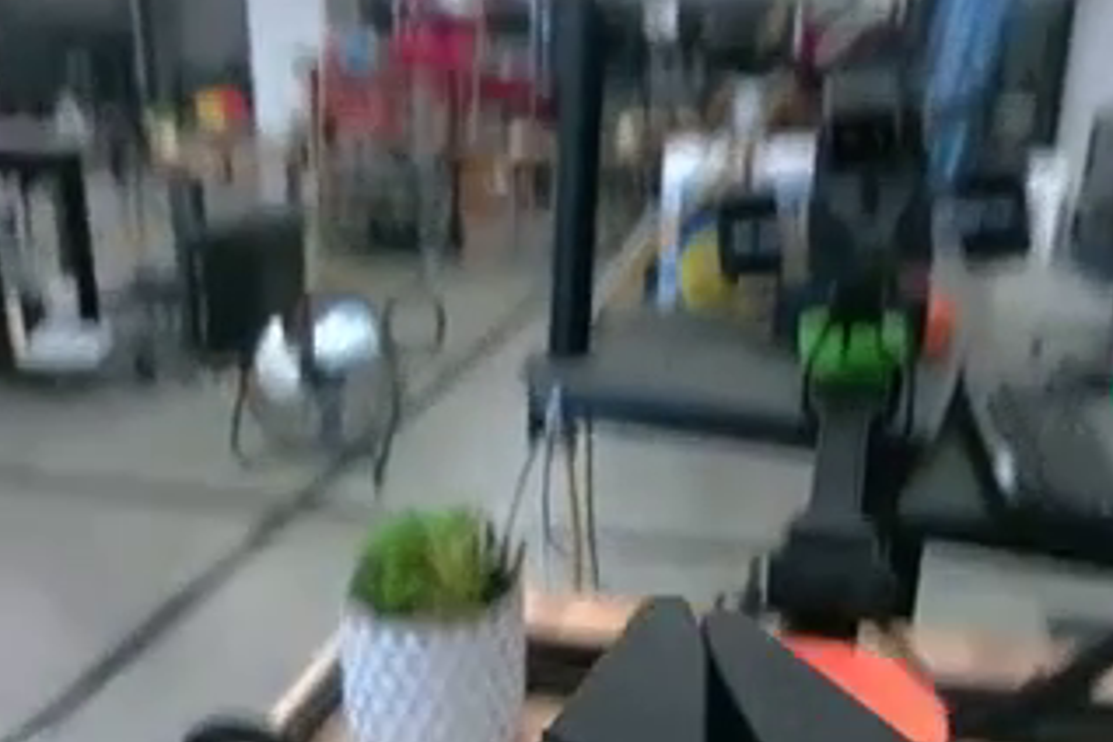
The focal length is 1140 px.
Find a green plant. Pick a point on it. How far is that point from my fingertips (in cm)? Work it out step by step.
Where the fingertips would meet: at (713, 657), depth ≈ 11.0 cm
Green plant: at (439, 565), depth ≈ 79.9 cm
Forward = object depth - fingertip depth = 79.9 - 11.0 = 68.9 cm
Right of the fingertips ≈ -12.9 cm
Down from the fingertips ≈ 5.5 cm
Total distance = √(forward² + right² + down²) = √(68.9² + (-12.9)² + 5.5²) = 70.3 cm
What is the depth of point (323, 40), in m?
4.69
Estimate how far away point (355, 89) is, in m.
4.76
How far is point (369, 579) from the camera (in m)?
0.80
